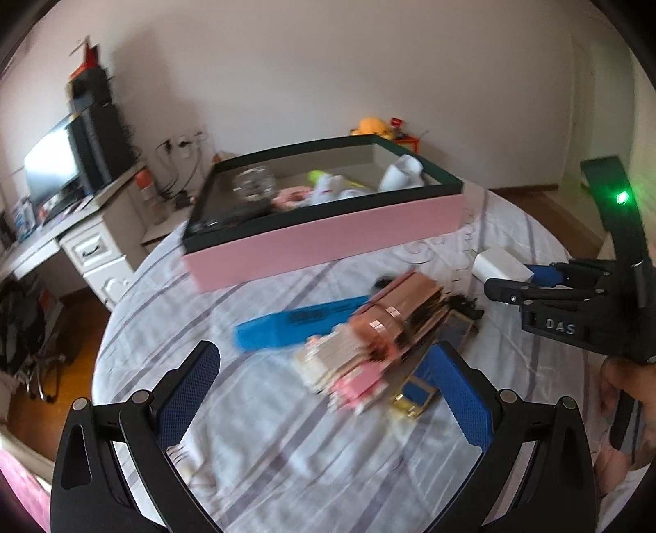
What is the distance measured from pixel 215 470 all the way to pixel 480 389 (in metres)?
0.143

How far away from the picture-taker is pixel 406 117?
47.34 inches

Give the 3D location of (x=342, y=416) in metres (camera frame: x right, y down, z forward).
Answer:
(0.012, 0.085, 0.128)

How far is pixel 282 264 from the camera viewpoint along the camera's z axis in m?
0.224

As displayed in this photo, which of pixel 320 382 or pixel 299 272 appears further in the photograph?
pixel 299 272

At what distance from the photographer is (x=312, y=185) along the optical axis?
1.168 feet

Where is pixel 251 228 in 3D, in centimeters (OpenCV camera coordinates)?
(-5.7, -3.3, 19.7)

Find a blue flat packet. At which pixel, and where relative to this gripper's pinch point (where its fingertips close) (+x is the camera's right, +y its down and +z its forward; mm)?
[295, 324], offset (-17, 3, 38)

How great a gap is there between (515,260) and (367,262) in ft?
0.456

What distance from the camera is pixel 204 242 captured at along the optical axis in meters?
0.193

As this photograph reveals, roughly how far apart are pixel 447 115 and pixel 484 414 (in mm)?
1724

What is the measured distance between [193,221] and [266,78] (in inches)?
44.16

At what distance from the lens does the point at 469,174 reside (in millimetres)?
1549

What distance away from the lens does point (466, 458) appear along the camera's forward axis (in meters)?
0.093

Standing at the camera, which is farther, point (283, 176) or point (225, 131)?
point (225, 131)

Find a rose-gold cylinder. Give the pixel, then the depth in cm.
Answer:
(394, 324), 13.1 cm

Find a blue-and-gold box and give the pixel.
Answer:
[414, 394]

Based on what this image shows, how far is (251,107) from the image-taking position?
1007 mm

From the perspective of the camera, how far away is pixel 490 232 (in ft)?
0.783

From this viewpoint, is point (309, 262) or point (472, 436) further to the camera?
point (309, 262)
